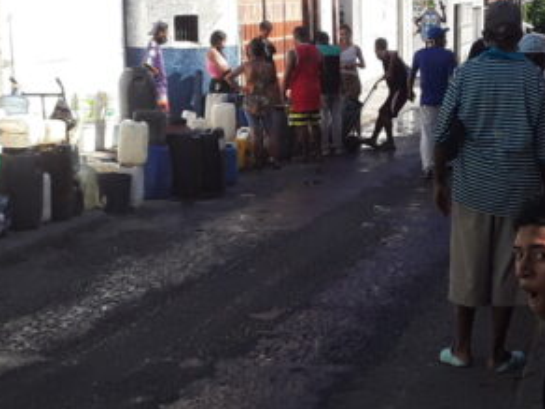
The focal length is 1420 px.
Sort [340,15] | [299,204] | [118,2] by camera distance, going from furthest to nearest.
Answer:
[340,15], [118,2], [299,204]

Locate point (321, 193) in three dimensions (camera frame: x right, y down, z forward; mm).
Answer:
(559, -127, 16026)

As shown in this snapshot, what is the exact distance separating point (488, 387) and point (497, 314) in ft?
1.50

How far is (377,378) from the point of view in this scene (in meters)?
7.93

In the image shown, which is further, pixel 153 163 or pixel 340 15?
pixel 340 15

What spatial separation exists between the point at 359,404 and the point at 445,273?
3875 mm

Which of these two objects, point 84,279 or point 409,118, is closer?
point 84,279

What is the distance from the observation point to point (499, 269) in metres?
7.85

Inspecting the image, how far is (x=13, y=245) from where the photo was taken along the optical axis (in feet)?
40.6

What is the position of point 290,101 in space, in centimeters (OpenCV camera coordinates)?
(24, -137, 1897)

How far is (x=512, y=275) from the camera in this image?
308 inches

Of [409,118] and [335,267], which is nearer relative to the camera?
[335,267]

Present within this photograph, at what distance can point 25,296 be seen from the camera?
34.2ft

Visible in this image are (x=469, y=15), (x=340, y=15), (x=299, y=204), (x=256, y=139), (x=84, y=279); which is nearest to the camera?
(x=84, y=279)

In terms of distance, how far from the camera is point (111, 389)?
769cm

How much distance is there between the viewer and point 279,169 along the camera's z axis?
61.0 ft

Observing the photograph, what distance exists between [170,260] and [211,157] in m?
4.05

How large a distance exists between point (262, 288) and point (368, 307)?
1.00 m

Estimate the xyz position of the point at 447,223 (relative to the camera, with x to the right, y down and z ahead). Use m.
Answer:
(1.68, 0.18, 13.67)

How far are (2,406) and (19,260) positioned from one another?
4.77m

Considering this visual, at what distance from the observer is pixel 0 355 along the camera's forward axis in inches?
336

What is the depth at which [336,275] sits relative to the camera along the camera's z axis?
36.1ft

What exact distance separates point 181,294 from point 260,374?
8.13ft
